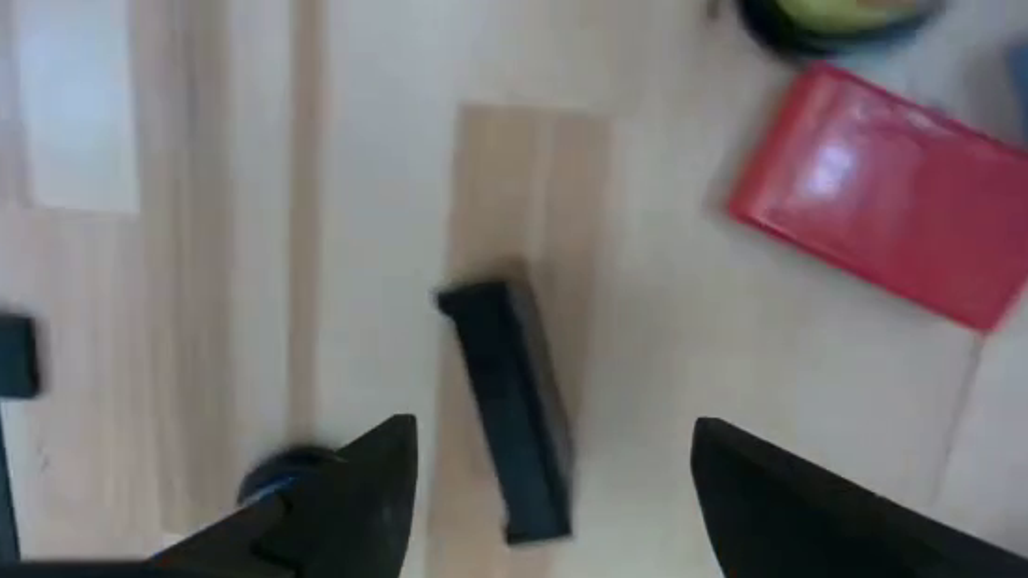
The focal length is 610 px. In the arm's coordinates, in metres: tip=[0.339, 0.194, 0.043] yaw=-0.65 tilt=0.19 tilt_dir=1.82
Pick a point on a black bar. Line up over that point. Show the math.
Black bar: at (512, 435)
Spot straight below the gripper: (566, 380)
Error right in the image: about -0.010 m
Error up in the image: about -0.006 m
Image right, in the arm's axes = (cos(yaw), sin(yaw)) = (cos(-0.65), sin(-0.65)) = (0.796, -0.605)
Image up, in the arm's axes = (-sin(yaw), cos(yaw)) = (0.605, 0.796)
Move = error right * image right + error up * image up = -0.010 * (0.796, -0.605) + (-0.006) * (0.605, 0.796) = (-0.012, 0.001) m
Goal = tip + move = (0.339, 0.194) + (-0.012, 0.001) = (0.327, 0.195) m
Distance to move = sqrt((-0.012)^2 + 0.001^2) = 0.012 m
Already lined up (within 0.02 m)? 0.012 < 0.02, so yes
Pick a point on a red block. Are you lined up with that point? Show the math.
Red block: at (911, 196)
Spot straight below the gripper: (566, 380)
Error right in the image: about 0.069 m
Error up in the image: about 0.043 m
Image right, in the arm's axes = (cos(yaw), sin(yaw)) = (cos(-0.65), sin(-0.65)) = (0.796, -0.605)
Image up, in the arm's axes = (-sin(yaw), cos(yaw)) = (0.605, 0.796)
Move = error right * image right + error up * image up = 0.069 * (0.796, -0.605) + 0.043 * (0.605, 0.796) = (0.081, -0.008) m
Goal = tip + move = (0.339, 0.194) + (0.081, -0.008) = (0.420, 0.186) m
Distance to move = sqrt(0.081^2 + (-0.008)^2) = 0.081 m
Lined up (within 0.02 m)? 0.081 >= 0.02, so no
